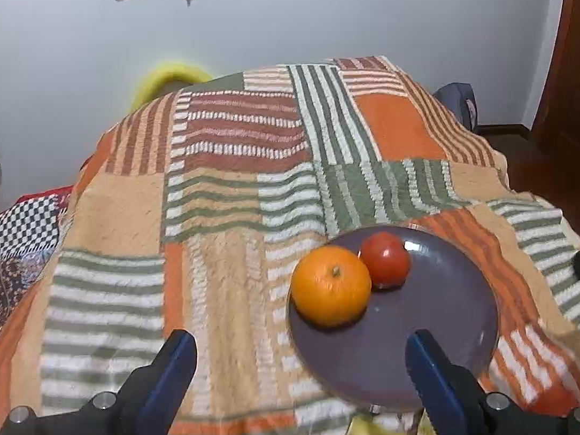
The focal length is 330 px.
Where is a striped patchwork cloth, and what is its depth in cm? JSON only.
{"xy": [199, 202], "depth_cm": 35.8}
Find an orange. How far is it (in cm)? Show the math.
Position in the image: (329, 285)
Endpoints: (298, 310), (363, 263)
Size in the image = √((363 − 298)² + (310 − 263)²) = 80 px
Actual size ≈ 6.5 cm
Distance = focal length × actual size ÷ size in the image = 330 × 6.5 ÷ 80 = 26.8 cm
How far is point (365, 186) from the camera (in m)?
0.42
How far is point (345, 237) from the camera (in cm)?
32.7
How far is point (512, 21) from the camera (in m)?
1.20
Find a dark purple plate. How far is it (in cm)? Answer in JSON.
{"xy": [445, 297], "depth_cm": 28.8}
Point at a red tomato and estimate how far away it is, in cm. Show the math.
Position in the image: (383, 253)
Endpoints: (374, 233), (399, 286)
Size in the image = √((399 − 374)² + (286 − 233)²) = 59 px
Actual size ≈ 5.3 cm
Distance = focal length × actual size ÷ size in the image = 330 × 5.3 ÷ 59 = 29.6 cm
